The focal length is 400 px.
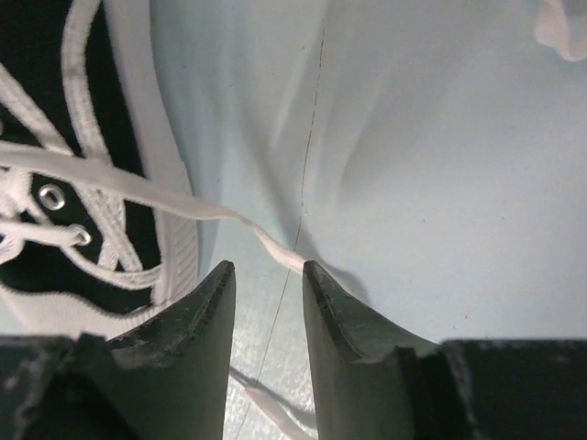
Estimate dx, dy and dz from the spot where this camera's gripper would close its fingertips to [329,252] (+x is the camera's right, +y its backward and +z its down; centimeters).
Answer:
(2.5, -2.3, -0.4)

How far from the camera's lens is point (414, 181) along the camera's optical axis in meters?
0.155

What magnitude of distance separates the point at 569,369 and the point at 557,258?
0.148m

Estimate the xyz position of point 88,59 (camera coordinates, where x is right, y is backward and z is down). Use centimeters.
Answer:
(-5.7, -10.6, -4.5)

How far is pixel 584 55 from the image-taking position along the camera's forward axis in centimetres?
12.6

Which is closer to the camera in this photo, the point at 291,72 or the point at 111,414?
the point at 111,414

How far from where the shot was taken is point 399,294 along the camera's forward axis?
17.4cm

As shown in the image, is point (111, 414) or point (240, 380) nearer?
point (111, 414)

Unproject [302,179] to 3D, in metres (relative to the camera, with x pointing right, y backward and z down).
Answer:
(0.003, -0.161, -0.017)

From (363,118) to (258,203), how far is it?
0.055 meters

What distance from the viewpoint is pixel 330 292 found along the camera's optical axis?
0.353ft

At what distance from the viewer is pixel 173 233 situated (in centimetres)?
14.7

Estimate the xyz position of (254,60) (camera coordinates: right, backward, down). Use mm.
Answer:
(-15, -147, -60)

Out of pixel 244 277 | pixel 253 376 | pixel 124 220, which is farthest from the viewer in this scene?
pixel 253 376

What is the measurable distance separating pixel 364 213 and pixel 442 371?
0.123 m

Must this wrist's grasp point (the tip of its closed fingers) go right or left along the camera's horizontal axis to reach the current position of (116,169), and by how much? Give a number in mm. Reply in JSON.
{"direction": "left", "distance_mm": 45}

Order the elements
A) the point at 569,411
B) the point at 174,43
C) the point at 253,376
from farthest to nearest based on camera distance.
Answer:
the point at 253,376
the point at 174,43
the point at 569,411

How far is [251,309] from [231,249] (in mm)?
32

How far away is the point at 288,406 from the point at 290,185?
0.122 metres

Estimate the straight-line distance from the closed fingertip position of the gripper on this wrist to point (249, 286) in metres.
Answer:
0.039

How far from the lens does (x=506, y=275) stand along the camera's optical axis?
0.537 feet

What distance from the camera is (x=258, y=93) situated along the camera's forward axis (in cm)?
15.1

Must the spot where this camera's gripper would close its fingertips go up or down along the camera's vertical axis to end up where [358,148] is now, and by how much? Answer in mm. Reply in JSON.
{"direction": "up", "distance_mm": 45}

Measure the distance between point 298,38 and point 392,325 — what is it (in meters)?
0.106

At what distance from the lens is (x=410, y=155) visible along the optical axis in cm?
15.2

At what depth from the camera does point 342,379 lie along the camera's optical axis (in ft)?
0.272
